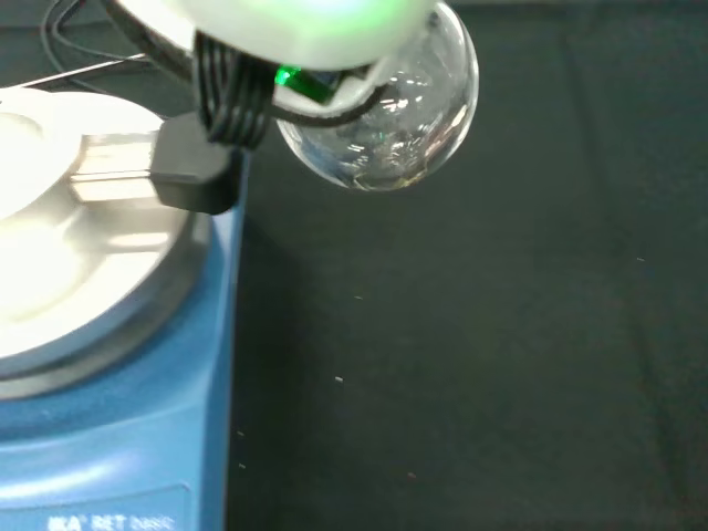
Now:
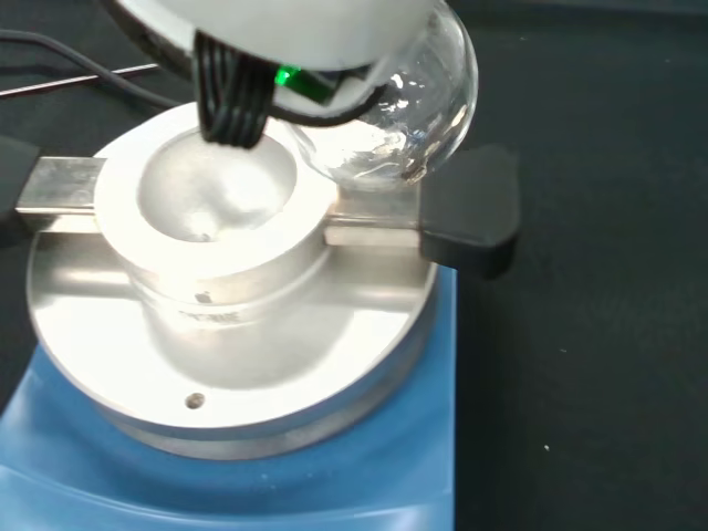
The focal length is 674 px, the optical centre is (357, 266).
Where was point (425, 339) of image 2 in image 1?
[191, 281]
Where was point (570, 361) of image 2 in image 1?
[363, 303]
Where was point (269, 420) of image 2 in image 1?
[24, 354]
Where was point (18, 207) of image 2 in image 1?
out of view
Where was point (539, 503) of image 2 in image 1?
[327, 424]
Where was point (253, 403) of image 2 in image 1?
[11, 341]
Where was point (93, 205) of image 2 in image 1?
out of view
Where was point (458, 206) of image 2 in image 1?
[183, 153]
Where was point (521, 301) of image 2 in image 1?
[323, 258]
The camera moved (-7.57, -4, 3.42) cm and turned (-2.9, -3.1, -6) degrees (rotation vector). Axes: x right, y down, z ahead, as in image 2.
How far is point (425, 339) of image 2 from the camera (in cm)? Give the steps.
Same point in image 1: (191, 281)
Lens distortion: small
With the camera's turn undone = (191, 281) rotated by (2.9, 3.1, 6) degrees = (230, 232)
Parallax in x = 230 − 425 = -195 px
Pixels from centre = 230 − 357 = -127 px
Depth = (focal length × move right − pixels from centre × move ahead) ÷ parallax = (674 × (-7.57) − (-127) × 3.42) ÷ (-195) = (-5102.18 − (-434.34)) ÷ (-195) = -4667.84 ÷ (-195) = 23.9 cm
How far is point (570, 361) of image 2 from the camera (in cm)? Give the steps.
Same point in image 1: (363, 303)
Lens distortion: small
With the camera's turn undone = (363, 303) rotated by (2.9, 3.1, 6) degrees = (397, 271)
Parallax in x = 397 − 570 = -173 px
Pixels from centre = 397 − 357 = 40 px
Depth = (focal length × move right − pixels from centre × move ahead) ÷ parallax = (674 × (-7.57) − 40 × 3.42) ÷ (-173) = (-5102.18 − 136.8) ÷ (-173) = -5238.98 ÷ (-173) = 30.3 cm
